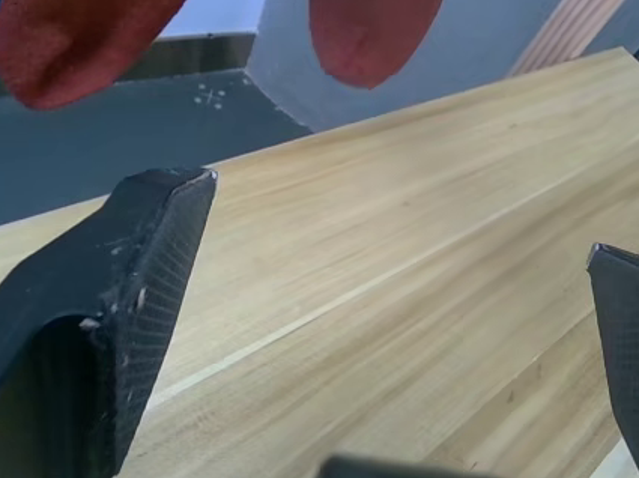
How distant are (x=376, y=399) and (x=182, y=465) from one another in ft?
0.288

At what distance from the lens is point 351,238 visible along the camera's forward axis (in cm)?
33.4

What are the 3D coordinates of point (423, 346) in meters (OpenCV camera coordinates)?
(0.052, 0.054, 0.300)

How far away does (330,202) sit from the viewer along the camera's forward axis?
13.68 inches

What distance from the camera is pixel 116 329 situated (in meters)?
0.064

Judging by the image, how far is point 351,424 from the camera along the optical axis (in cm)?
26.9

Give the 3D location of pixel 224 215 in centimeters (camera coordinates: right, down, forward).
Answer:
(-5.1, -1.3, 32.6)

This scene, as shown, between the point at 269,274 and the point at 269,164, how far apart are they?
78mm

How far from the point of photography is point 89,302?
0.210ft

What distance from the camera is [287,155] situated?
14.31 inches

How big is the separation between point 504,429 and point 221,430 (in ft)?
0.428

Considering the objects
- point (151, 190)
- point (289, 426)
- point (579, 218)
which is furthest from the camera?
point (579, 218)

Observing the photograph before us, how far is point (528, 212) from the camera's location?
374 millimetres

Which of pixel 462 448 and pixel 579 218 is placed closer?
pixel 462 448

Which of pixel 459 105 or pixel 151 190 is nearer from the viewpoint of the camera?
pixel 151 190

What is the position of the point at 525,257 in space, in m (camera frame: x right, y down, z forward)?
(0.123, 0.011, 0.349)

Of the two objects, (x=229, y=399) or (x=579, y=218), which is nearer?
(x=229, y=399)

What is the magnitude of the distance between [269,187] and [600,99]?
0.304 m

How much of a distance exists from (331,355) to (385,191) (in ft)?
0.383

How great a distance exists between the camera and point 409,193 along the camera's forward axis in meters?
0.364

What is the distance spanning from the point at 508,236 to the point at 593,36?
372 mm

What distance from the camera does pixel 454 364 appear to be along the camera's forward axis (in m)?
0.297

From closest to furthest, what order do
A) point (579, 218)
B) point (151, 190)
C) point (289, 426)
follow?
point (151, 190) → point (289, 426) → point (579, 218)
